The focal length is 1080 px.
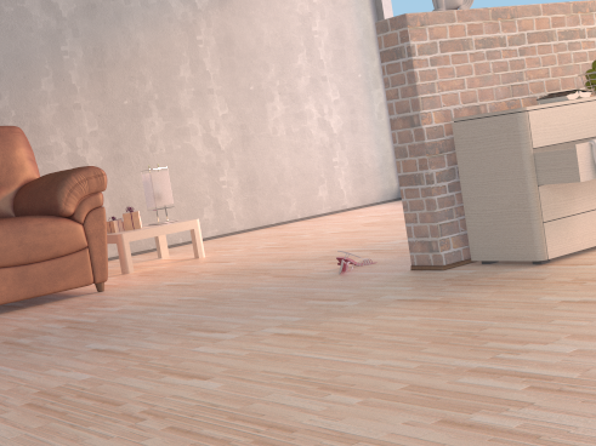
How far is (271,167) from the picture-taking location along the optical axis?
327 inches

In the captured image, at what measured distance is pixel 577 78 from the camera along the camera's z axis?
4.90 meters

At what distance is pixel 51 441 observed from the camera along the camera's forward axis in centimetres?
259

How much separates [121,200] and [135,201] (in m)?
0.10

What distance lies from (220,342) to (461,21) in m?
1.82

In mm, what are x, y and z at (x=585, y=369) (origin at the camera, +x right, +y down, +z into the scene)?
(659, 335, 2431)

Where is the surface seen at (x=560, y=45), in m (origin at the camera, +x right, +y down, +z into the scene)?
(1.19, -0.81, 4.84)

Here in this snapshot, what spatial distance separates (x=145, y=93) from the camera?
7.72 meters

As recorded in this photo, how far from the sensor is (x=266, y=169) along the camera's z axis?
27.1 feet

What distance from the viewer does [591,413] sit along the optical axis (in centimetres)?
208

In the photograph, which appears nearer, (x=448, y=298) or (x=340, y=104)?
(x=448, y=298)

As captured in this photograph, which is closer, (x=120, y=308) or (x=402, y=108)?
(x=402, y=108)

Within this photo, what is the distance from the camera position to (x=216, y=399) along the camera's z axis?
108 inches

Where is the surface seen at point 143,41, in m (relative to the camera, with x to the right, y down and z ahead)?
(-1.09, -1.29, 7.72)

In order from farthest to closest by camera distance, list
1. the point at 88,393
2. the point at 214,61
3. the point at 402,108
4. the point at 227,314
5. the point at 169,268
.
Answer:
the point at 214,61
the point at 169,268
the point at 402,108
the point at 227,314
the point at 88,393

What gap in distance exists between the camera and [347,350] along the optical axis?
308 cm

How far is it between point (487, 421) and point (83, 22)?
19.4ft

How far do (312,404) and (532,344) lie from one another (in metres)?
0.63

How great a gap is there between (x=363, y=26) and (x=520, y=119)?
494cm

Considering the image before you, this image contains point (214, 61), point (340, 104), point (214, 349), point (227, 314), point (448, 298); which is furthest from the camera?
point (340, 104)

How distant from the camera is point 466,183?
4357 mm

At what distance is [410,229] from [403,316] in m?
1.09
